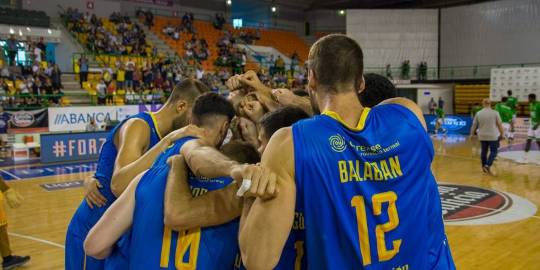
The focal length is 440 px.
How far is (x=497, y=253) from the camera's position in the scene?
227 inches

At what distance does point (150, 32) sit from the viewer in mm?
26406

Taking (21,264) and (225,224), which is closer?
(225,224)

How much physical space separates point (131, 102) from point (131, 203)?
53.0 feet

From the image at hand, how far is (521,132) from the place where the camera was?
19859mm

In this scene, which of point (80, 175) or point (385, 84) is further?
point (80, 175)

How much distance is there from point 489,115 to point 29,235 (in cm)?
1007

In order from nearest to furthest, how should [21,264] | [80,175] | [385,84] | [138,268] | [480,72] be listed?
1. [138,268]
2. [385,84]
3. [21,264]
4. [80,175]
5. [480,72]

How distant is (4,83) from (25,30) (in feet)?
17.2

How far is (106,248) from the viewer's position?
216 centimetres

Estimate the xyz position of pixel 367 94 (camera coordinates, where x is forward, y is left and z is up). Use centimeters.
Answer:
(245, -54, 22)

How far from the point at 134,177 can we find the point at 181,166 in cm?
58

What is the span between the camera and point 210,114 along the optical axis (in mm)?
2568

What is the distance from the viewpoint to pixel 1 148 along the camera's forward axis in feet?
49.0

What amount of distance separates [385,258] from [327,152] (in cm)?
48

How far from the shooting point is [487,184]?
389 inches

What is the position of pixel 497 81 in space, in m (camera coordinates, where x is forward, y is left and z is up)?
(24.72, -12.86, 3.03)

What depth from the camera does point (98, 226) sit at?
213 cm

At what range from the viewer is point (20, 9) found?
21734 mm

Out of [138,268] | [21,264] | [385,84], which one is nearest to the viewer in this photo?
[138,268]

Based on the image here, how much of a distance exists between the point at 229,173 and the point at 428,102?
28.4 m

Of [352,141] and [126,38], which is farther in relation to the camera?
[126,38]

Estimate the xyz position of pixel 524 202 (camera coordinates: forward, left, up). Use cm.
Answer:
(830, -483, -129)
